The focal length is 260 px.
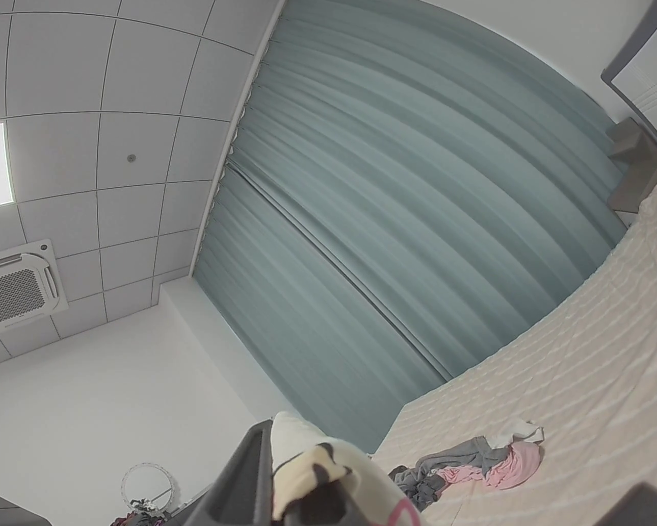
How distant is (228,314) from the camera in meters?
2.844

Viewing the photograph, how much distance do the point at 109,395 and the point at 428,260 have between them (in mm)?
3059

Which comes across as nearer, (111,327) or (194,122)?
(194,122)

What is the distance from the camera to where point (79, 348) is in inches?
76.57

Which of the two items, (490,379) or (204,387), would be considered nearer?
(490,379)

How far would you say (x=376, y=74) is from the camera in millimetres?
1470

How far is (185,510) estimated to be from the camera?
1.313 metres

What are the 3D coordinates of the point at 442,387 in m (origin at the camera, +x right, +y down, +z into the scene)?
(0.680, 0.693, 1.406)

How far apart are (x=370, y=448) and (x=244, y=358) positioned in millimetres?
1589

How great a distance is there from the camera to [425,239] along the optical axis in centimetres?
156.6

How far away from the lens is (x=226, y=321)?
2.886m

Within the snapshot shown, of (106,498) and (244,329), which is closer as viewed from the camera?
(106,498)

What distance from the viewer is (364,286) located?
72.81 inches

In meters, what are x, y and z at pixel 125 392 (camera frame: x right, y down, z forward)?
(-2.010, 1.317, 1.961)

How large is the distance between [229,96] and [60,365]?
314.7 centimetres

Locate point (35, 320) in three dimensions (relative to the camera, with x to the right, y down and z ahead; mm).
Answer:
(-2689, 491, 1461)

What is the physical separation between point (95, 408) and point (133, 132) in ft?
8.348

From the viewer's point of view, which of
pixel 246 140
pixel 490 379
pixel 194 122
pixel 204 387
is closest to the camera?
pixel 490 379

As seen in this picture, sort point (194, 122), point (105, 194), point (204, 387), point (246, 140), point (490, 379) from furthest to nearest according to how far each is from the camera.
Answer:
point (204, 387)
point (246, 140)
point (194, 122)
point (105, 194)
point (490, 379)

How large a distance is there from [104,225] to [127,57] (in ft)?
4.370

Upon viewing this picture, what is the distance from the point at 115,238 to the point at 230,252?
1134mm

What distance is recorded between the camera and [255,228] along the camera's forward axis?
2.301m

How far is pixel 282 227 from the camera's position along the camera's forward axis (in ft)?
6.998
